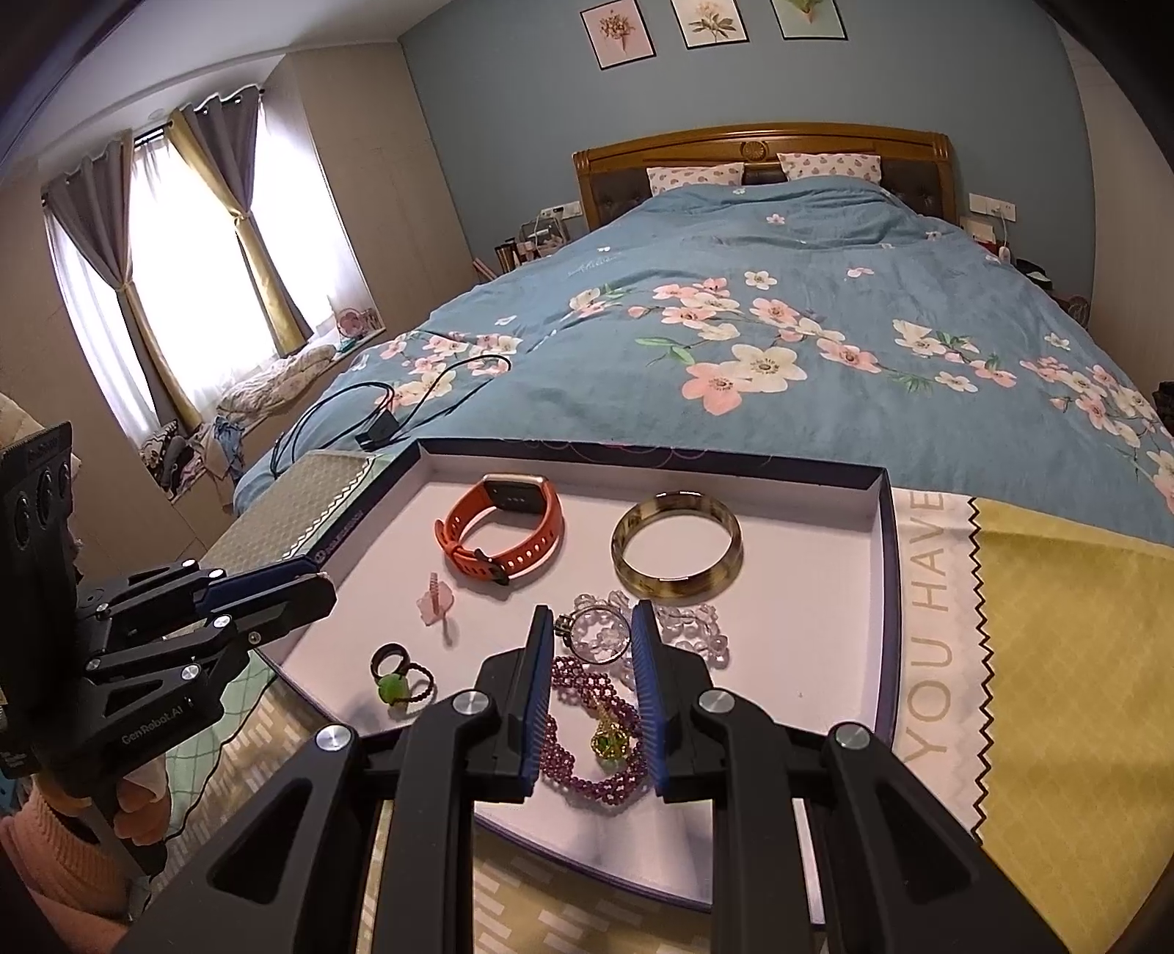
### For a grab at the centre of this view, which way would the grab be too far relative to the tray at 808,614, left or right?
Left.

### Pushed sideways the short way to the frame's border, which border does the green stone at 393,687 hit, left or right?
Left.

### Rejecting the object shown lower in the frame, which of the green stone or the red smartwatch would be chosen?
The red smartwatch.

